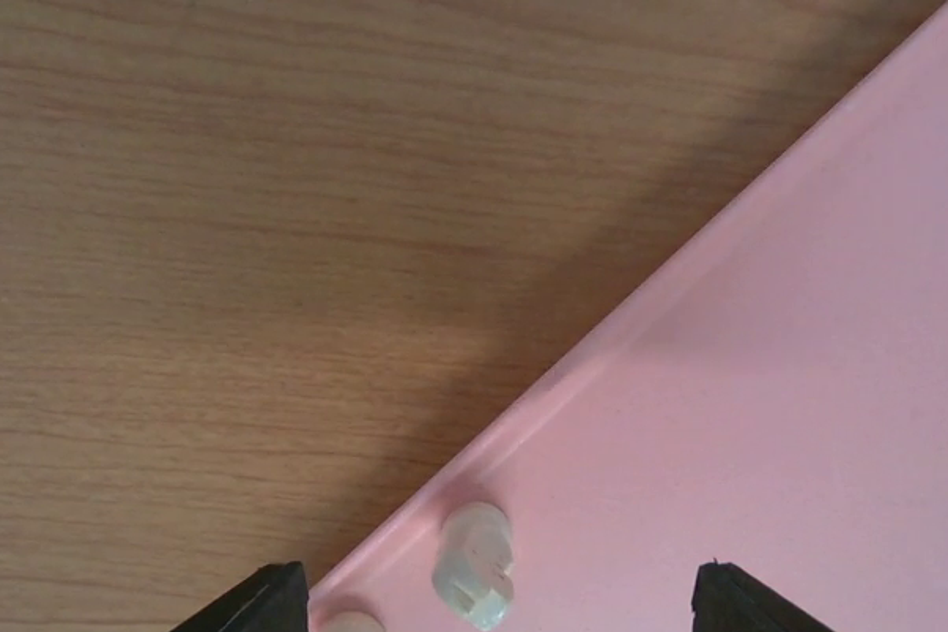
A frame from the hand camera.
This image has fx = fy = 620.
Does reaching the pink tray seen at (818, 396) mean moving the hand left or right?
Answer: Right, as far as I can tell.
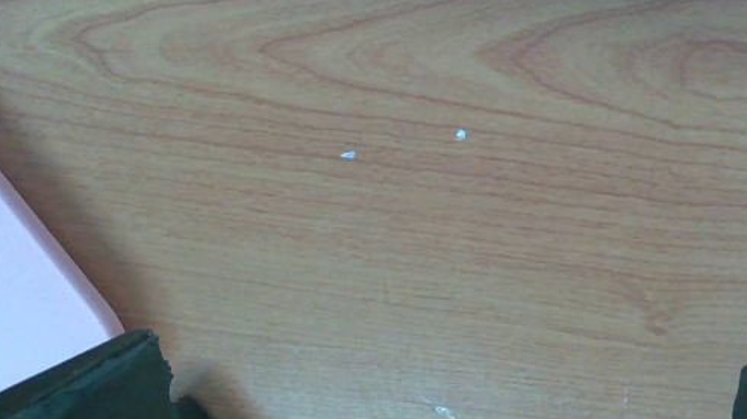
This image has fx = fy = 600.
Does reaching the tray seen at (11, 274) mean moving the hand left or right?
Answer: Left, as far as I can tell.
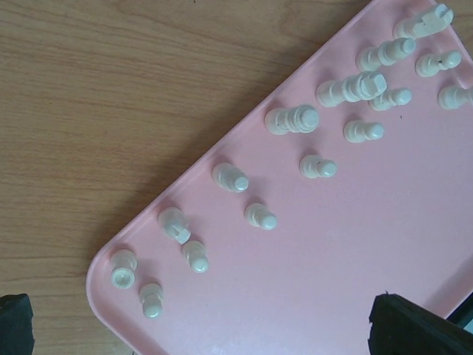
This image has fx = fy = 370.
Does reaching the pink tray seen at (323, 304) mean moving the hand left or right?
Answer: Right, as far as I can tell.
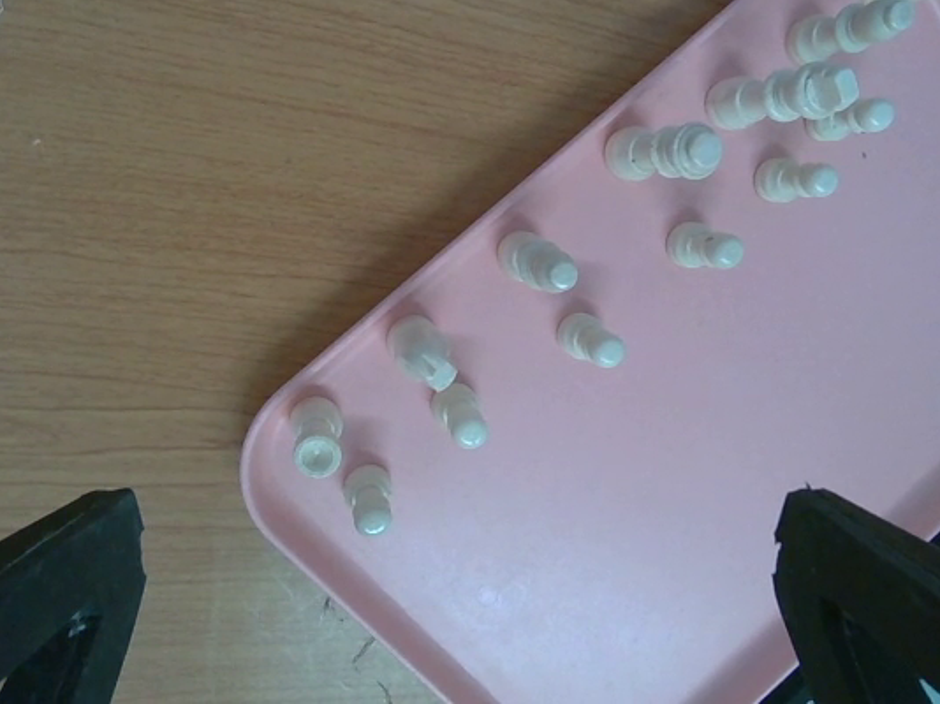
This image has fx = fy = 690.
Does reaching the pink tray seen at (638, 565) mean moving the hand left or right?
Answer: Right, as far as I can tell.
